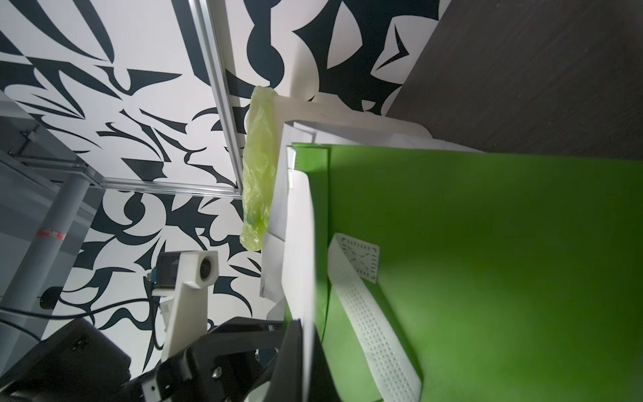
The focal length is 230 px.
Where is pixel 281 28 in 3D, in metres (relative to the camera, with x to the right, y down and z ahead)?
(-0.054, -0.311, 0.430)

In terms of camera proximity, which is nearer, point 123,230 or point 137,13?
point 137,13

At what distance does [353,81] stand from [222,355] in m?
0.531

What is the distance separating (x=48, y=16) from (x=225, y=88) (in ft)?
1.014

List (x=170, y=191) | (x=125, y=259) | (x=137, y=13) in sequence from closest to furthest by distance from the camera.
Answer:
(x=137, y=13) → (x=125, y=259) → (x=170, y=191)

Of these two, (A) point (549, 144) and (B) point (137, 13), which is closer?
(A) point (549, 144)

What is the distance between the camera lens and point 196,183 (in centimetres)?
88.0

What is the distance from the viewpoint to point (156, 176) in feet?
2.766

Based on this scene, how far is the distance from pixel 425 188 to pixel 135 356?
0.927 m

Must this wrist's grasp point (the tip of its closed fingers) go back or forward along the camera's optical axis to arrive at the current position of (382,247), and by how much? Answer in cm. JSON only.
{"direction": "forward", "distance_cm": 3.1}

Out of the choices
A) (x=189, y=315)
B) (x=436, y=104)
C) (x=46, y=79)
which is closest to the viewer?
(x=189, y=315)

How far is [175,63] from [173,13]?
9.5 cm

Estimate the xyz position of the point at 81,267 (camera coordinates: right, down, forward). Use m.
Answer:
(-0.769, 0.202, 0.757)

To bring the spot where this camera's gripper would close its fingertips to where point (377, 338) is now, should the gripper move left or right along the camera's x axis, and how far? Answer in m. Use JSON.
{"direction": "right", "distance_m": 0.037}

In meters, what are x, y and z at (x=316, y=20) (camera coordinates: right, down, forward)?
(0.014, -0.316, 0.417)

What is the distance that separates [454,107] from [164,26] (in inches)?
20.66

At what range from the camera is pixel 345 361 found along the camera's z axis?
0.468 ft

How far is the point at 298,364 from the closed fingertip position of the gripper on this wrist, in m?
0.027

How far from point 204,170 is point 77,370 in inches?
27.46

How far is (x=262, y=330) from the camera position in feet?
0.666

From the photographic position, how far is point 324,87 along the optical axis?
532 mm

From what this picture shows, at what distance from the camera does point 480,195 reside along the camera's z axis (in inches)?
4.18

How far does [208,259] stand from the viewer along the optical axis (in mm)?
218

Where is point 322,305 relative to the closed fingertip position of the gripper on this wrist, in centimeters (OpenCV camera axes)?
(0.8, 1.2, 5.3)

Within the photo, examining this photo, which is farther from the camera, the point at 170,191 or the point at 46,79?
the point at 170,191

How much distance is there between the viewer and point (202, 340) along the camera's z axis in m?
0.179

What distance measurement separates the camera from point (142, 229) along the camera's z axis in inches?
32.82
